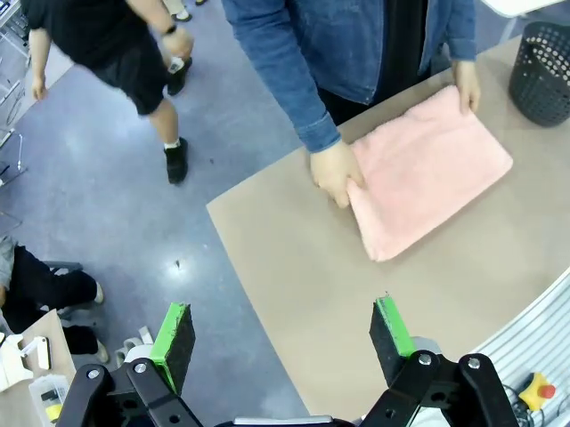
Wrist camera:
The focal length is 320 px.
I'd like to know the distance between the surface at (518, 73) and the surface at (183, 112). around 76.0 inches
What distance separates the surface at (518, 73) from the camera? around 22.8 inches
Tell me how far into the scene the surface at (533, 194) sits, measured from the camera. around 23.9 inches
